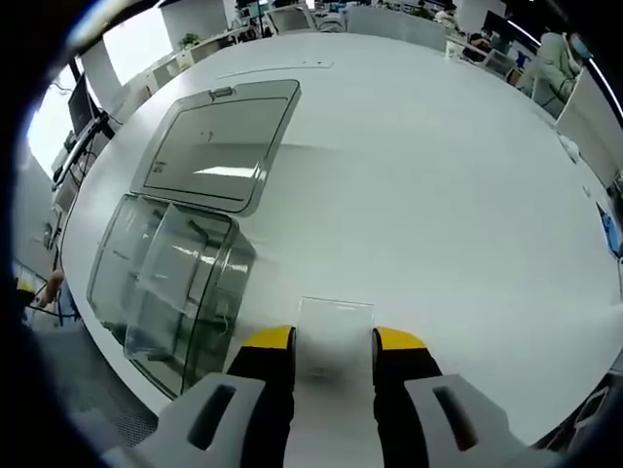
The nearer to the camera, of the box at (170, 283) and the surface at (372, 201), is the box at (170, 283).
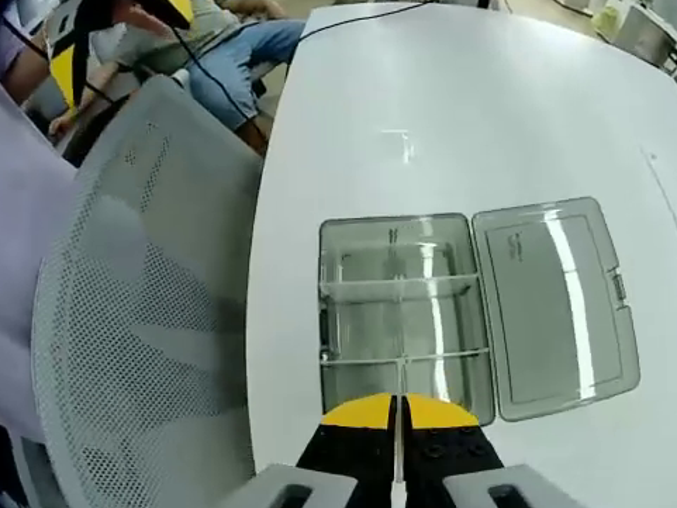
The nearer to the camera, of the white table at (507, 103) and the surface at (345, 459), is the surface at (345, 459).
